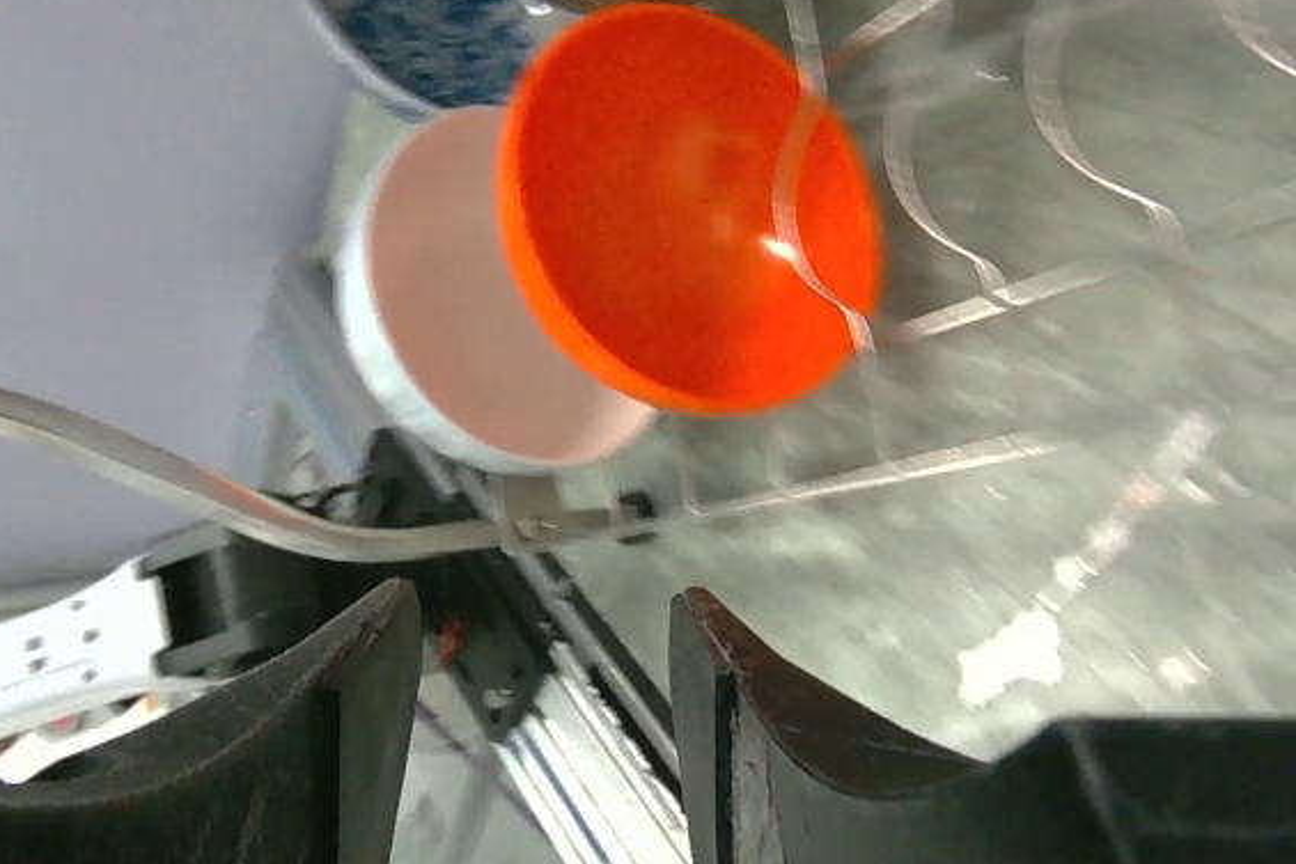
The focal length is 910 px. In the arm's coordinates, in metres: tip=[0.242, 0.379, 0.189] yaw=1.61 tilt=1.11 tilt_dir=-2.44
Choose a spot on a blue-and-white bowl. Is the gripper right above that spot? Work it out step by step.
Blue-and-white bowl: pixel (432, 28)
Going straight down, the gripper lands at: (1047, 517)
Offset right in the picture ≈ -0.202 m
Offset up in the picture ≈ 0.176 m
Picture right, in the arm's axes = (cos(yaw), sin(yaw)) = (cos(1.61), sin(1.61)) = (-0.039, 0.999)
Picture up, in the arm's axes = (-sin(yaw), cos(yaw)) = (-0.999, -0.039)
Move = offset right × picture right + offset up × picture up = -0.202 × (-0.039, 0.999) + 0.176 × (-0.999, -0.039) = (-0.168, -0.209) m
New position = tip + move = (0.242, 0.379) + (-0.168, -0.209) = (0.074, 0.170) m
Length of the move = √((-0.168)² + (-0.209)²) = 0.268 m
Lined up (within 0.02 m)? 0.268 ≥ 0.02, so no
